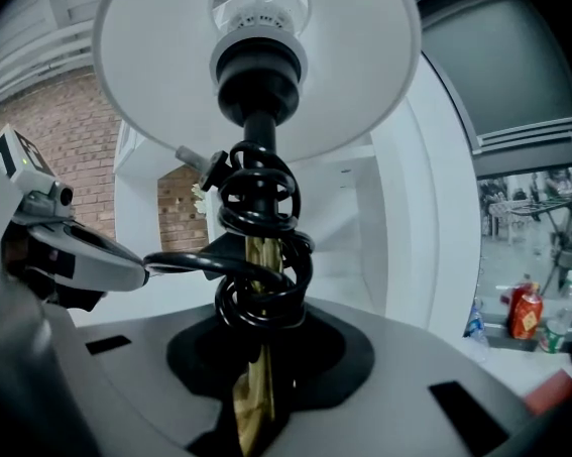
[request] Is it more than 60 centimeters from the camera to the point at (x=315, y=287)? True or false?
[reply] false
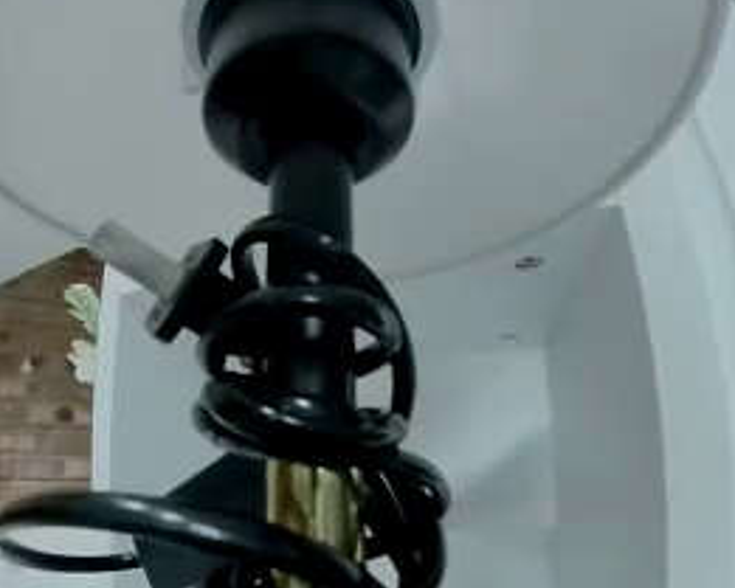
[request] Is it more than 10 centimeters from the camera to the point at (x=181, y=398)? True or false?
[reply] true
